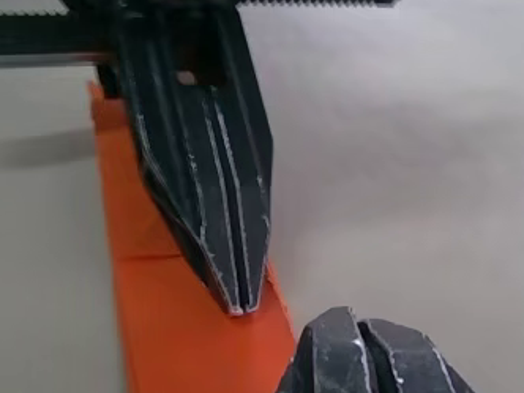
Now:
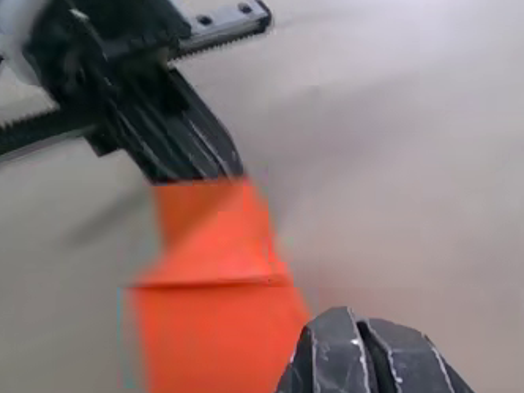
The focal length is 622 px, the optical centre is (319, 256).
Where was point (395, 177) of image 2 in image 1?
[365, 90]
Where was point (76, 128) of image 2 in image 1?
moved
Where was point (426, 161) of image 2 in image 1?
[399, 82]
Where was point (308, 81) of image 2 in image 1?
out of view
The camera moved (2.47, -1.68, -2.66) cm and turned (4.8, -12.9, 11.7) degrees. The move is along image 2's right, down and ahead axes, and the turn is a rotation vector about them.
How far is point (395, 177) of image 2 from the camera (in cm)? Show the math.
Same point in image 1: (365, 90)
Lens distortion: small
Corrected for the turn = (365, 90) rotated by (-4.8, 12.9, -11.7) degrees = (477, 119)
Parallax in x = 477 - 395 = 82 px
Pixels from centre = 477 - 319 = 158 px
Depth = (focal length × move right - pixels from centre × move ahead) / parallax = (622 × 2.47 - 158 × (-2.66)) / 82 = (1536.34 - (-420.28)) / 82 = 1956.62 / 82 = 23.9 cm
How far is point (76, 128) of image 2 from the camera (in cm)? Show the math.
Same point in image 1: it moved, so can't triangulate
Depth ≈ 21.6 cm
